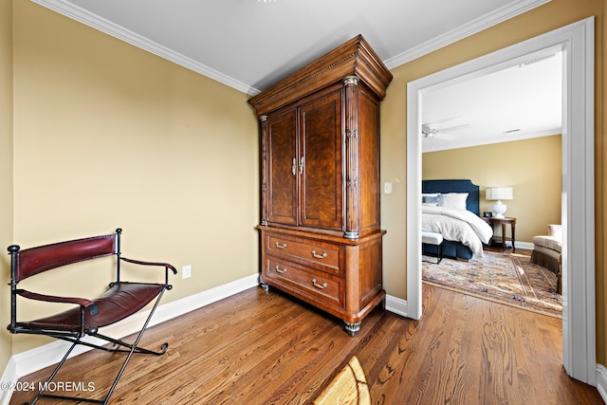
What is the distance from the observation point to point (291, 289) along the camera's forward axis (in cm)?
225

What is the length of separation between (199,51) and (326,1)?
1.21 metres

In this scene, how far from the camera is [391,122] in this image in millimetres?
2107

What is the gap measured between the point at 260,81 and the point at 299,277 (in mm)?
2162

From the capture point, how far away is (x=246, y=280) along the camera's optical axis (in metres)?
2.64

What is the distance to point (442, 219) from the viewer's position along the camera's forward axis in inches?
149

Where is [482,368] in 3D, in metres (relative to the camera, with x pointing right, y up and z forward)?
(1.13, -1.05, 1.43)

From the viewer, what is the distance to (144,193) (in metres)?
1.90

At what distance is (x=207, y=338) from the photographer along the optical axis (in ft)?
5.80

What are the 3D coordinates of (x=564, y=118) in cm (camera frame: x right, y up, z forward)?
(158, 51, 136)

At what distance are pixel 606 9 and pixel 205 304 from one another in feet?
11.6

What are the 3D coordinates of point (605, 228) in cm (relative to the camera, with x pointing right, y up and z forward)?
(166, -14, 124)

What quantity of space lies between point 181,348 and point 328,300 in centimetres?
117

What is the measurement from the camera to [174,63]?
2072mm

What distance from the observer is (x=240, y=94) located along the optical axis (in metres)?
2.59

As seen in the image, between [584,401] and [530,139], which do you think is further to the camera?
[530,139]

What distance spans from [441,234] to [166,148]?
13.2 feet

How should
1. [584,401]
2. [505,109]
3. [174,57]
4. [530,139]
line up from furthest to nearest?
[530,139], [505,109], [174,57], [584,401]

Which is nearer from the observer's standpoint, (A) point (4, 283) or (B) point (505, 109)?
(A) point (4, 283)

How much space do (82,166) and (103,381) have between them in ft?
4.63

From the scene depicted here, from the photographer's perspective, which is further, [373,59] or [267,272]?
[267,272]

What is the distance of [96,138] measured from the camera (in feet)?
5.48

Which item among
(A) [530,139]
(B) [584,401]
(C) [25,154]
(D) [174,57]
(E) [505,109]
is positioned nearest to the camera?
(B) [584,401]
